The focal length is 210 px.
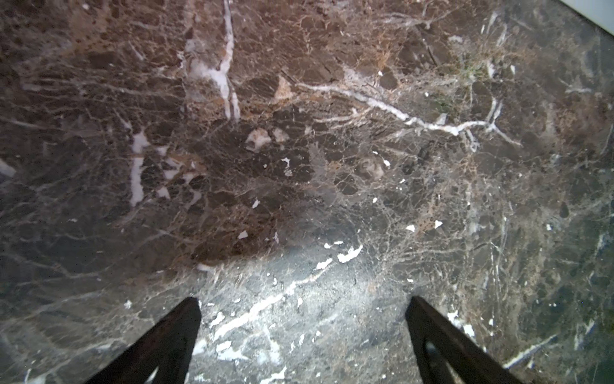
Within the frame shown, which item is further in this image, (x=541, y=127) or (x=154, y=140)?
(x=541, y=127)

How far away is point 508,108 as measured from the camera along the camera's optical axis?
0.664ft

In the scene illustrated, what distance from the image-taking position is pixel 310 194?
0.149m

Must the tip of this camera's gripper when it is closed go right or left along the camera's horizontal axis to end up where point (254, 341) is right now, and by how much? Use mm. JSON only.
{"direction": "left", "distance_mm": 31}

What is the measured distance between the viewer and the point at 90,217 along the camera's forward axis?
11.5 cm

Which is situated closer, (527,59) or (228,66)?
(228,66)

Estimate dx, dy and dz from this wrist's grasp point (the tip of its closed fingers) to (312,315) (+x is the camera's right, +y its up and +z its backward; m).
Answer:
(0.007, -0.034, -0.056)

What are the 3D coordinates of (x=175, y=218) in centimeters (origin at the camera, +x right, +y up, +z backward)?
(-7.4, -1.7, -12.7)

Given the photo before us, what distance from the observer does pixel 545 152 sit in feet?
0.714

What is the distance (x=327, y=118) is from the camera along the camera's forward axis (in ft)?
0.499

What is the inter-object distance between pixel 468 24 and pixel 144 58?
25.1 cm

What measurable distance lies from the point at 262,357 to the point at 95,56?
0.631 ft

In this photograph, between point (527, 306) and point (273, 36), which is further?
point (527, 306)

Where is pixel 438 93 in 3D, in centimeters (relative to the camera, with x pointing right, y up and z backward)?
(11.3, 7.2, -17.9)

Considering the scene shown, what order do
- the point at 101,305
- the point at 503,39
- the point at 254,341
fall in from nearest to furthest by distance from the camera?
the point at 101,305, the point at 254,341, the point at 503,39

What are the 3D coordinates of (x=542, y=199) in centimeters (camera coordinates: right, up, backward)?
(24.4, -1.2, -21.8)

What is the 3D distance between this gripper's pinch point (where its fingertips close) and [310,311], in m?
0.064

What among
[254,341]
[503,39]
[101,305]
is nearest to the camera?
[101,305]

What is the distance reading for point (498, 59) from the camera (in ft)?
0.649

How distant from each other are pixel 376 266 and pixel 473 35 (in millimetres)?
205

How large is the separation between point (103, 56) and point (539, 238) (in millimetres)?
380

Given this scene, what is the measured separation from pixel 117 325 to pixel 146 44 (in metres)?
0.148

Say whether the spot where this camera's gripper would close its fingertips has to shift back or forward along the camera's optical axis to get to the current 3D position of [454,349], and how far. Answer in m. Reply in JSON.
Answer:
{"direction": "back", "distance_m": 0.027}

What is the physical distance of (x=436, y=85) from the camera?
178mm

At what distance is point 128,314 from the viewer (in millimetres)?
121

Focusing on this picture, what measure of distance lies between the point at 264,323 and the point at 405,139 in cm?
16.2

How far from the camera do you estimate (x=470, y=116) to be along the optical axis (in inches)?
7.46
